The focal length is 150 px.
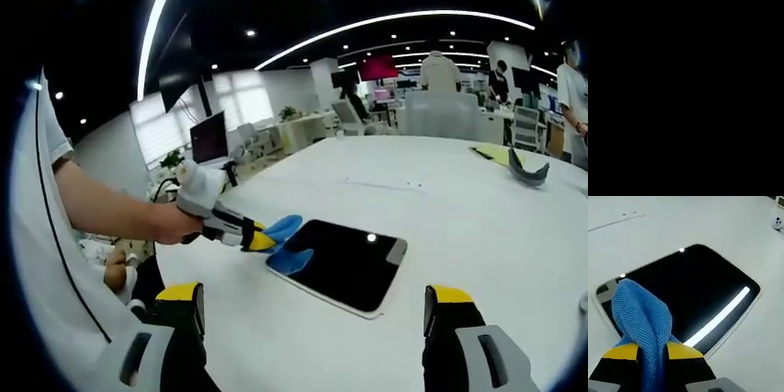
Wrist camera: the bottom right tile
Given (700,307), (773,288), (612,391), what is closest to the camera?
(612,391)

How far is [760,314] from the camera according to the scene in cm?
22.1

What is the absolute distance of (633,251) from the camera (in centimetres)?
26.5

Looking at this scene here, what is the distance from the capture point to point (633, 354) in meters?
0.086

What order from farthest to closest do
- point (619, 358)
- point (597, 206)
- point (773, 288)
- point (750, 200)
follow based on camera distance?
1. point (750, 200)
2. point (597, 206)
3. point (773, 288)
4. point (619, 358)

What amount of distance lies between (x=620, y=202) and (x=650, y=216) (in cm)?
19.4

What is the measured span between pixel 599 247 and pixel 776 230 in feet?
2.011

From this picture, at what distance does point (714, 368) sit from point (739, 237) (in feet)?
1.085

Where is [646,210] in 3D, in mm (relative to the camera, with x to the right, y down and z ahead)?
(-111, -255, 410)

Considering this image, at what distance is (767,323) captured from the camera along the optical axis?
0.693 feet

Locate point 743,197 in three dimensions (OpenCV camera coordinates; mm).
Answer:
(429, -612, 837)

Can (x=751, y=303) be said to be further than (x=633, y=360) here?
Yes

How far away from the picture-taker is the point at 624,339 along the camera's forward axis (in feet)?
0.370

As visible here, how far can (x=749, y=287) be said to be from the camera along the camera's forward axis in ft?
0.814

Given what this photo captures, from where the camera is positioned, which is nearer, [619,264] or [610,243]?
[619,264]

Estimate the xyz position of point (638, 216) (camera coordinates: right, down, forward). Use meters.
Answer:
(-0.125, -0.217, 0.375)

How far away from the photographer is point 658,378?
0.088 metres

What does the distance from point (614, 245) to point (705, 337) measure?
0.238m

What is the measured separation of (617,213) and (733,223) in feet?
1.184

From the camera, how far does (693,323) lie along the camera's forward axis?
188 millimetres

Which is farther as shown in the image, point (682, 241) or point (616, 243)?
point (682, 241)

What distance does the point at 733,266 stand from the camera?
0.909 ft

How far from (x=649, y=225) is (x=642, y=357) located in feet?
1.079
